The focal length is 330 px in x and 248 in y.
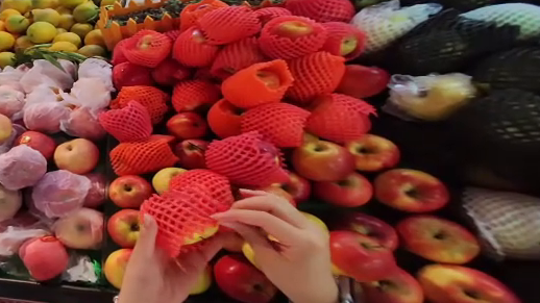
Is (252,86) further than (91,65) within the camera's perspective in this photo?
No

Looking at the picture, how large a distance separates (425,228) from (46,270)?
0.491 meters

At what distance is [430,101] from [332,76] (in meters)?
0.118

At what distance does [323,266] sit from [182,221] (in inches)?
4.40

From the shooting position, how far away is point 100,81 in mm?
563

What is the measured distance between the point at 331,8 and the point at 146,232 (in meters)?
0.547

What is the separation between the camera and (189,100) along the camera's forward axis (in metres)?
0.598

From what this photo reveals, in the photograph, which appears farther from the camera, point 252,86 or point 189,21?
point 189,21

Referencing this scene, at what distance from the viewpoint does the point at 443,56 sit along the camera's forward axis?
1.966ft

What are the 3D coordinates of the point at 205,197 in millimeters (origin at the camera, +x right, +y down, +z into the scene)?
(-55, 60, 346)

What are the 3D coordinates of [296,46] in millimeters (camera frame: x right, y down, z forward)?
(40, -196, 531)

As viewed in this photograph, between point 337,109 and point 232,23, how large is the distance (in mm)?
224

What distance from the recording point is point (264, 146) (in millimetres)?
480

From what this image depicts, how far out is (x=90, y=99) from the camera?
543mm

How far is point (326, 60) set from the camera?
0.559 meters

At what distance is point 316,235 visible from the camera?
0.339 m

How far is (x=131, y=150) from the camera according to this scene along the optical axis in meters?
0.522

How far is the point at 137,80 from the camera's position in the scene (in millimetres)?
607

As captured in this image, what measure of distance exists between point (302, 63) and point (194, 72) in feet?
0.593

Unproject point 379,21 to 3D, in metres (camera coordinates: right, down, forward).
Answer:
(0.149, -0.257, 0.608)
